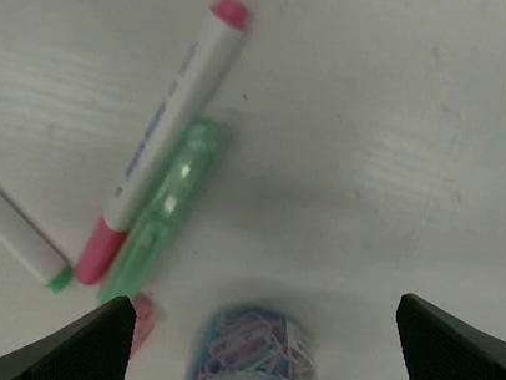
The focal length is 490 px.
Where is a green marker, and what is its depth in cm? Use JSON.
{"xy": [167, 198], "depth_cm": 17.4}
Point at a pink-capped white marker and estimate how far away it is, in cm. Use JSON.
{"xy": [214, 47], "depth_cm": 16.0}
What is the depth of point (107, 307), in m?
0.13
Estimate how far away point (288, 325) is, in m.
0.21
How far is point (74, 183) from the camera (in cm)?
18.6
